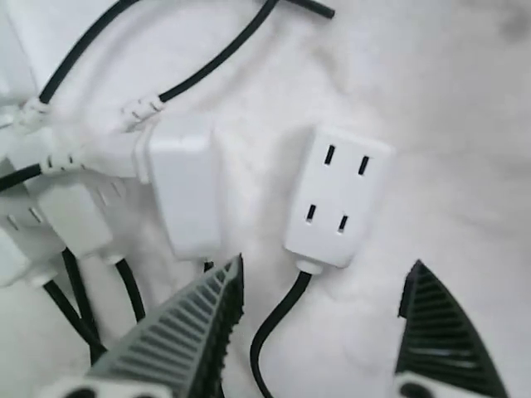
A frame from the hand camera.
The real-world width of the white two-socket outlet block is close to 2.8 cm.
In this image, the depth of the white two-socket outlet block is roughly 13.5 cm.
In the real world, the longest dimension of the white two-socket outlet block is about 4.9 cm.
